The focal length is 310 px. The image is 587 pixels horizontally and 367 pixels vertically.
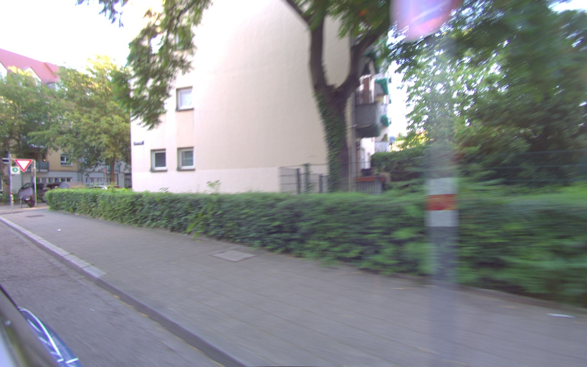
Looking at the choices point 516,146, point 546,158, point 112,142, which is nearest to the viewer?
point 516,146

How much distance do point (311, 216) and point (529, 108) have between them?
1205 centimetres

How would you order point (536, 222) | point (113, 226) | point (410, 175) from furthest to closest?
point (410, 175) → point (113, 226) → point (536, 222)

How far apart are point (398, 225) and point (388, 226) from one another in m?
0.14

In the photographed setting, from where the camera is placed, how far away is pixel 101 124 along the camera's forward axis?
28222 mm

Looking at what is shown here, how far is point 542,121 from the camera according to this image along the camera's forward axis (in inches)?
466

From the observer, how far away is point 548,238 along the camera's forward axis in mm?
3326

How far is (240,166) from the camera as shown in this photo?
13334 millimetres

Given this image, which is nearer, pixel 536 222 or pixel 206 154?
pixel 536 222

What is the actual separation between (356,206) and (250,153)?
29.5ft

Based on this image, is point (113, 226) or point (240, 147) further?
point (240, 147)

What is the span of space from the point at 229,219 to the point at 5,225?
12.6m

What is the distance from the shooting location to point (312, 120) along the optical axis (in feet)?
40.2

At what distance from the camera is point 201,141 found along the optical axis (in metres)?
14.0

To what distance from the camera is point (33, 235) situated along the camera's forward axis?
9.63m

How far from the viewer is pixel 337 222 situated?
16.1 ft

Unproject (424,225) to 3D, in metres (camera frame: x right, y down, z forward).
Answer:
(1.80, 0.55, 4.06)

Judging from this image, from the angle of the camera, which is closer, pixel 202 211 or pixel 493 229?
pixel 493 229

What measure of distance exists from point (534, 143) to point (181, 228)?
1488 cm

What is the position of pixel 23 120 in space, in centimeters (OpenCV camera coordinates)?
(-2315, -531, 2666)

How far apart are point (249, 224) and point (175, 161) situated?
31.7 ft

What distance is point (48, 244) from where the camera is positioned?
26.5ft

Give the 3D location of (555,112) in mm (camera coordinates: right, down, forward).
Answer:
(9823, -2505, 11255)
